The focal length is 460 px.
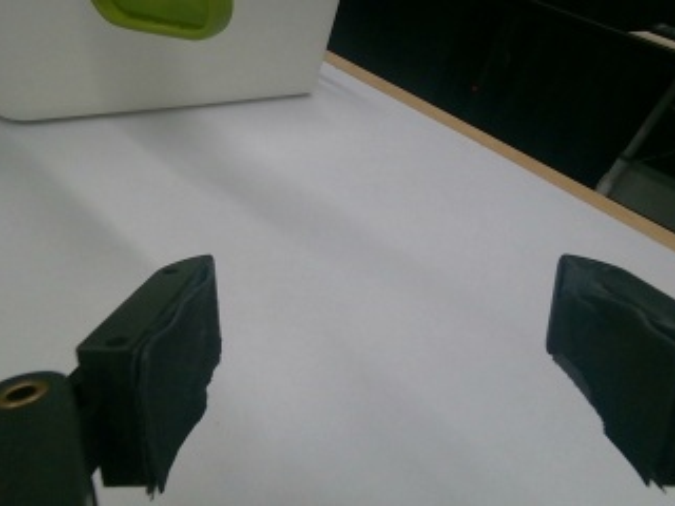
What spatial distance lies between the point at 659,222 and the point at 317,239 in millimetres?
1685

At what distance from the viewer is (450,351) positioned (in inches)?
8.75

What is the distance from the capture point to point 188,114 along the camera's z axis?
0.348 meters

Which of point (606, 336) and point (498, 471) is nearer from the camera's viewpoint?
point (606, 336)

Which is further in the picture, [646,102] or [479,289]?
[646,102]

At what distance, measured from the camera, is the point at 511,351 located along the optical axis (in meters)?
0.232

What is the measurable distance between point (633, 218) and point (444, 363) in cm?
34.7

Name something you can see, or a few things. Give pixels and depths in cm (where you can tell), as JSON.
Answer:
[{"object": "white bin", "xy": [55, 64], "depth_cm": 27.2}, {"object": "green case", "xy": [161, 13]}]

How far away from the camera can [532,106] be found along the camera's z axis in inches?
64.57

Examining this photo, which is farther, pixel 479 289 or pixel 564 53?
pixel 564 53

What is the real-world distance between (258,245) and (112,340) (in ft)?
0.605

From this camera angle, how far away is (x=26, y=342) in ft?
0.566

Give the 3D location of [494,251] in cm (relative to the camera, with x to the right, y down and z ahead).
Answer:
(10.4, -0.1, 30.2)

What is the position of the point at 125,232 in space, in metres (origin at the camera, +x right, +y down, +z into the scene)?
(-0.107, -0.010, 0.232)

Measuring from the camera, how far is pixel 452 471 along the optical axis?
174mm

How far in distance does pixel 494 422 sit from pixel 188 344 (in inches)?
6.27

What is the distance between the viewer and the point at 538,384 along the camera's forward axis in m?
0.218

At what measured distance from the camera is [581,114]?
1568mm
